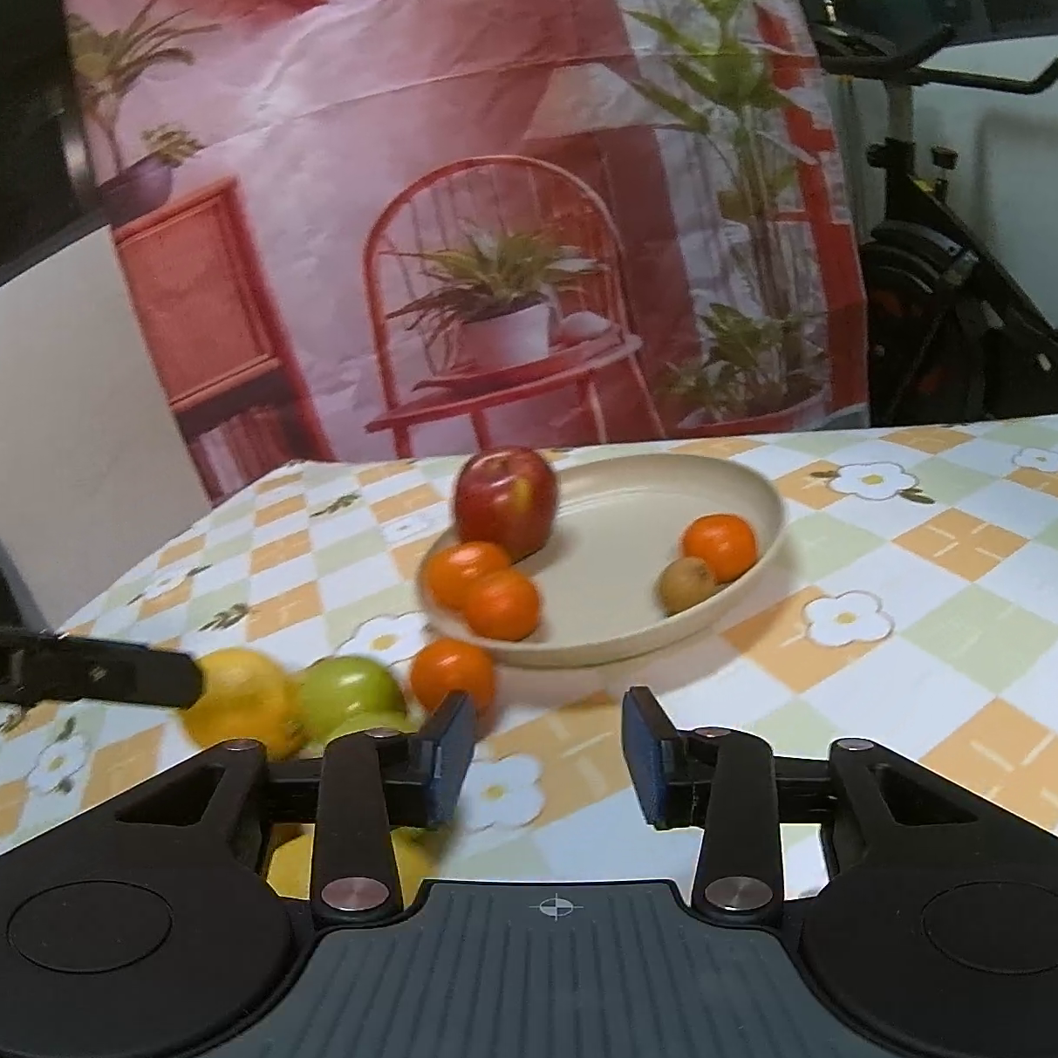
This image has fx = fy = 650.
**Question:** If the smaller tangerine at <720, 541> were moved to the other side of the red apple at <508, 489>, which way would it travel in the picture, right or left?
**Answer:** Left.

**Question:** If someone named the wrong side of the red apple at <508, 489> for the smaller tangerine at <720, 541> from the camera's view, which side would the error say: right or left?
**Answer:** Left.

